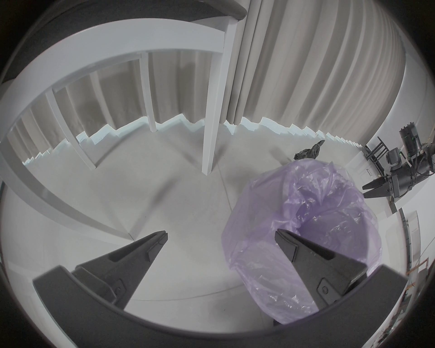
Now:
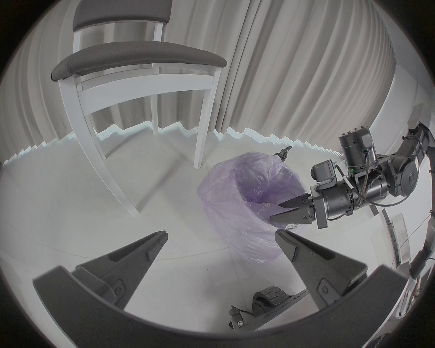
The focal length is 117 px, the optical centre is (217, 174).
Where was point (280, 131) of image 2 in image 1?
[301, 121]
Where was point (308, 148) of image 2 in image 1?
[329, 139]
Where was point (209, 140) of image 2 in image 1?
[220, 134]
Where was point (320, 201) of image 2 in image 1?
moved
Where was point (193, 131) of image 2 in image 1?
[199, 124]
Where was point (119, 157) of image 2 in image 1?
[110, 164]
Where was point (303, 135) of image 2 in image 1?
[324, 125]
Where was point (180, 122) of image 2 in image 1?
[183, 114]
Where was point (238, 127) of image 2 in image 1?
[255, 116]
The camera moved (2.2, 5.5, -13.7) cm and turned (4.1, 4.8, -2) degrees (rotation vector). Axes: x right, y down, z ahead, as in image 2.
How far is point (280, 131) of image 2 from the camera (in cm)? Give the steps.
Match in image 1: (301, 121)
Lens distortion: too large to triangulate
Depth: about 92.5 cm
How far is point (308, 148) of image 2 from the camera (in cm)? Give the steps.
Match in image 1: (329, 139)
Lens distortion: too large to triangulate
Depth: about 118.1 cm
